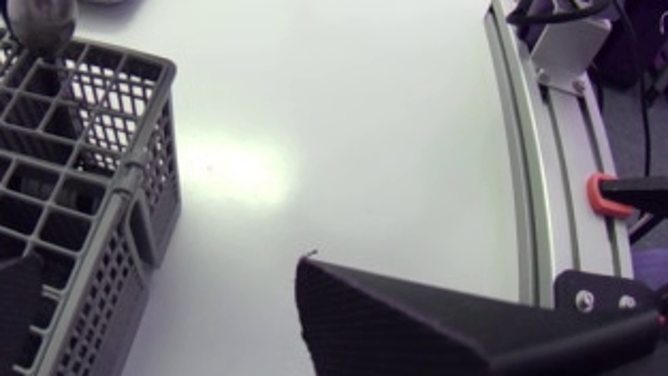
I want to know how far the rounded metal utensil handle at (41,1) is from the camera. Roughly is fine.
Maybe 6 inches.

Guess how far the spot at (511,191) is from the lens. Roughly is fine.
The camera is 14 inches from the spot at (511,191).

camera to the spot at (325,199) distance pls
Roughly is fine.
About 12 inches.

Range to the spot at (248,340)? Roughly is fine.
It's 10 inches away.

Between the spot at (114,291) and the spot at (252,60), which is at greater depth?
My answer is the spot at (252,60).

